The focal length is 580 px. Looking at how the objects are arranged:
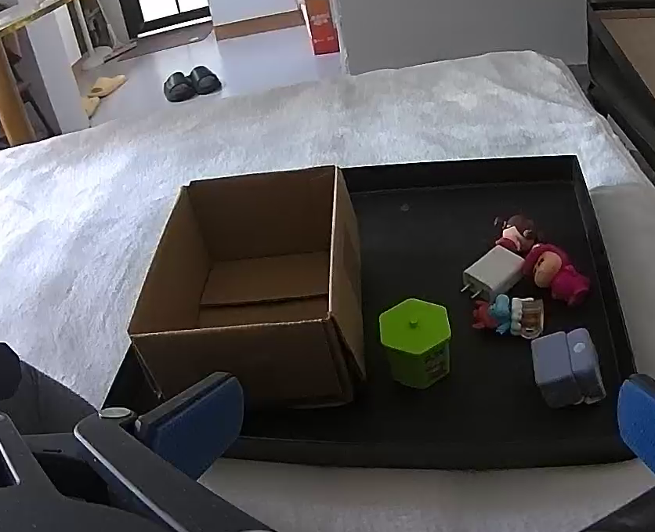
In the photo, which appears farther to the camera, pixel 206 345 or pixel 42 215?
pixel 42 215

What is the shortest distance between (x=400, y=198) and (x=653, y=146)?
0.34 meters

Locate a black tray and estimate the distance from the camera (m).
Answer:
(586, 222), 0.511 m

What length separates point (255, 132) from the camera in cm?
84.1

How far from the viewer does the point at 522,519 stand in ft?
1.06

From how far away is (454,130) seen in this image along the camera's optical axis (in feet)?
2.38

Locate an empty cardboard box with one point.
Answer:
[257, 284]

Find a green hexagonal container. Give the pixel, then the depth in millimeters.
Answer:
(415, 342), 401 millimeters

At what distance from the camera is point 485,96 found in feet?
2.54

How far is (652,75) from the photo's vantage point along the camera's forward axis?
2.365 feet

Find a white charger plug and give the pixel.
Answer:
(493, 271)

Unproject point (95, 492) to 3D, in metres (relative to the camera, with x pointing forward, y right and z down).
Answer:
(0.082, -0.038, 0.035)

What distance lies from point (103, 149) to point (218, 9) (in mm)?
2146

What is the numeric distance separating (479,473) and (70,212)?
656 mm

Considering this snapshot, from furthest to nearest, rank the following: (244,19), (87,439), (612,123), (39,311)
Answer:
1. (244,19)
2. (612,123)
3. (39,311)
4. (87,439)

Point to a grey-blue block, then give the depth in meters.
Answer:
[566,367], 0.363 meters

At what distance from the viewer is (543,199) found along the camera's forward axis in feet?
1.84

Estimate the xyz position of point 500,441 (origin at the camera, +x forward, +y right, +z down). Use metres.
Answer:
(0.374, 0.114, 0.121)

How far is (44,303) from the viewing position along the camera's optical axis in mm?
598

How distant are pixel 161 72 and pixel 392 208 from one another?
2.36m

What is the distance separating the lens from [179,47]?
9.565 feet

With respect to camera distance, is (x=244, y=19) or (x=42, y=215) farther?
(x=244, y=19)
